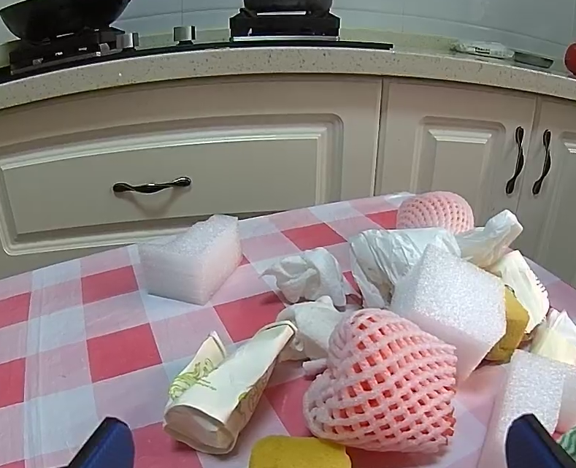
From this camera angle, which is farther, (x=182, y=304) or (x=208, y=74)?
(x=208, y=74)

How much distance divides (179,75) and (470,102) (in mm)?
468

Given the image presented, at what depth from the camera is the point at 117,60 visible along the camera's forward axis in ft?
1.96

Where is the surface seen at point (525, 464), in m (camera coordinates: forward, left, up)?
(0.089, -0.059, -0.056)

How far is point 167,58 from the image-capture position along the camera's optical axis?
0.60m

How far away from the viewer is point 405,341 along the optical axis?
0.755 ft

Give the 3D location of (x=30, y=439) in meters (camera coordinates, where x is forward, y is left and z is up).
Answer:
(0.246, 0.179, -0.132)

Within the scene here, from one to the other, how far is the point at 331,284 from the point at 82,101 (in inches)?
20.16

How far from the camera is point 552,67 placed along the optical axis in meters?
1.13

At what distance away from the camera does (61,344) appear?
33.9 centimetres

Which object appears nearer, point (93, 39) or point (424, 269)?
point (424, 269)

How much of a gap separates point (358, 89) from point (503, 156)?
30.2 centimetres

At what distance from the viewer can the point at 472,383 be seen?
293 mm

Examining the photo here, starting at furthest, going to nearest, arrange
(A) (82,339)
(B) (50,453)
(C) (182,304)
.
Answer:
(C) (182,304), (A) (82,339), (B) (50,453)

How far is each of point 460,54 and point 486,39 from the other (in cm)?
16.5

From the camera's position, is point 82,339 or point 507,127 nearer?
point 82,339

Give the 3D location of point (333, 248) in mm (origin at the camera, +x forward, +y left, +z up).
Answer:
(484, -49, -15)

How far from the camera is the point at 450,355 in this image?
9.76 inches

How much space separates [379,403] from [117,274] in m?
0.33

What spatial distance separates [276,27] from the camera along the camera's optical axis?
82.7 cm

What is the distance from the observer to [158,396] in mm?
288

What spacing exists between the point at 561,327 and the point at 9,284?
54.3 cm

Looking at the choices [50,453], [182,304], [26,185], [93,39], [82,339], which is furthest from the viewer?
[93,39]
